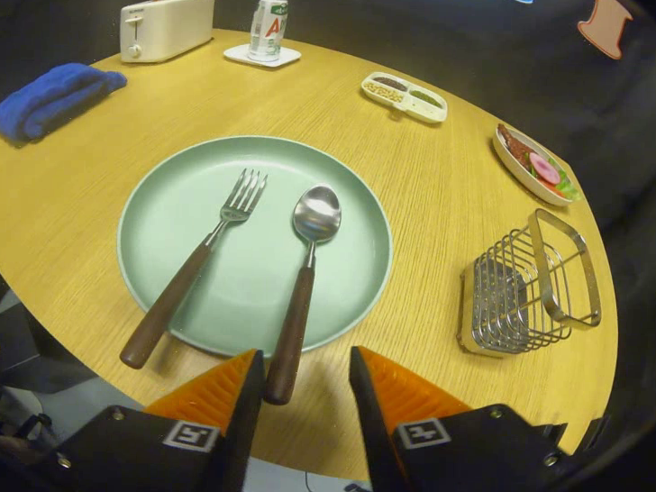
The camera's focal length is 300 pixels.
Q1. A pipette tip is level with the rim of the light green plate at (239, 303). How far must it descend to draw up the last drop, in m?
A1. 0.024

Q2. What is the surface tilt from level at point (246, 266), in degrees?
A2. 1

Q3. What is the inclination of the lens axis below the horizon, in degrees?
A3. 56

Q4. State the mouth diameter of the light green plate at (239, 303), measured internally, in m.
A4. 0.195

